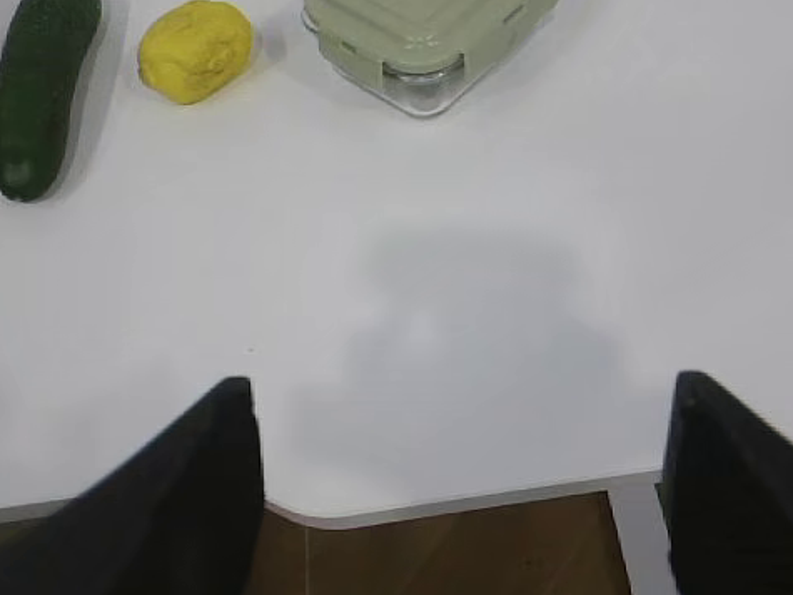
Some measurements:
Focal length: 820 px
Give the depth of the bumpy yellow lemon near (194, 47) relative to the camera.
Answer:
About 45.0 centimeters.
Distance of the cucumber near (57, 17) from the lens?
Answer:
47.0 centimeters or so.
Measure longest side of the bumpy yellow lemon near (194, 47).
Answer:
Estimated 6.6 centimeters.
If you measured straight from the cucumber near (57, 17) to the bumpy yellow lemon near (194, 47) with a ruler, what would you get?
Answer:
That's roughly 8.9 centimeters.
